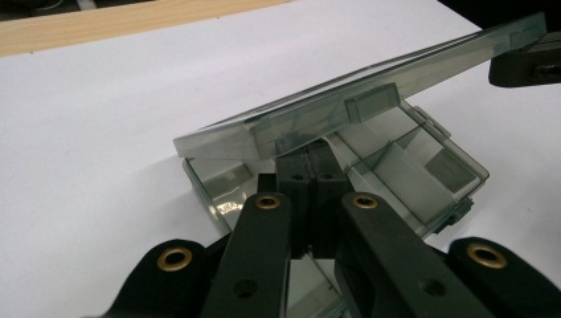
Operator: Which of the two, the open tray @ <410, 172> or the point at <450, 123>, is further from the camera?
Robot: The point at <450, 123>
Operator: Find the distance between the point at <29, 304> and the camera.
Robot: 16.3 cm
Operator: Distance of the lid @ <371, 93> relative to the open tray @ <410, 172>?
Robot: 15.0 cm
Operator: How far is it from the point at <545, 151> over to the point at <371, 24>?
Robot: 26.9 cm
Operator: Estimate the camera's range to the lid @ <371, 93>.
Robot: 9.7 cm
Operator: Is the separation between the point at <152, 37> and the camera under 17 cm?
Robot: No
